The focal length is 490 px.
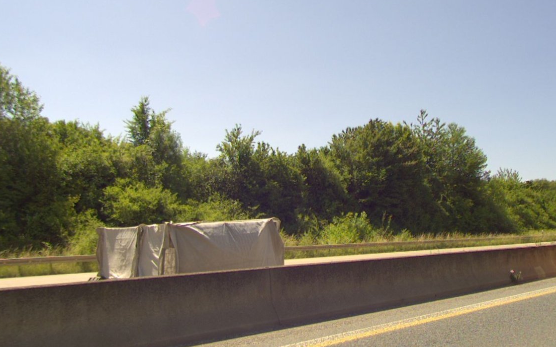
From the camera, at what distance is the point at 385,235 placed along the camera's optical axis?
44.9 meters

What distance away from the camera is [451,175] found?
59.2 metres

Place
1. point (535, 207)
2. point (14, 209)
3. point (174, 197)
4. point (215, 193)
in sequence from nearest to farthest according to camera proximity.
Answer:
point (14, 209), point (174, 197), point (215, 193), point (535, 207)

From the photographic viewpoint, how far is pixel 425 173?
53.3 meters

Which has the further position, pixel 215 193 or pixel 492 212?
pixel 492 212

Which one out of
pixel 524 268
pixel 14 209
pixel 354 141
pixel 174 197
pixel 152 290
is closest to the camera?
pixel 152 290

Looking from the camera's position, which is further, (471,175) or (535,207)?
(535,207)

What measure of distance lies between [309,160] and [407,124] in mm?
14872

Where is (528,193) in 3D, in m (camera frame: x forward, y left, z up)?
(74.07, -37.41, -2.96)

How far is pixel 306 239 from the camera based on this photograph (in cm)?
3316

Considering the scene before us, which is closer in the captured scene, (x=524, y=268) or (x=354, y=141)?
(x=524, y=268)

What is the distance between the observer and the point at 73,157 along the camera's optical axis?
96.5 ft

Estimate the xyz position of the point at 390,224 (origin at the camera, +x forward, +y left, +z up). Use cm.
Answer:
(4733, -1084, -476)

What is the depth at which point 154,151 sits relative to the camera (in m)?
34.6

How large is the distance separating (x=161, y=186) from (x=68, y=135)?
665 centimetres

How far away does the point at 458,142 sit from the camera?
63.0 m

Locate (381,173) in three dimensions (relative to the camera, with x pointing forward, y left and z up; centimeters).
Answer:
(4824, -1010, -8)

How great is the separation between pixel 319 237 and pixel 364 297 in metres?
31.5

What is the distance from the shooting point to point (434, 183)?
56146 mm

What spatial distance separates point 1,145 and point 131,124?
925 centimetres

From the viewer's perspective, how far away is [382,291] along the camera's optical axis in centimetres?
872

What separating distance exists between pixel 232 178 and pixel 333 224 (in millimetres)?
9131

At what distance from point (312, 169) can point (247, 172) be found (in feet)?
24.7
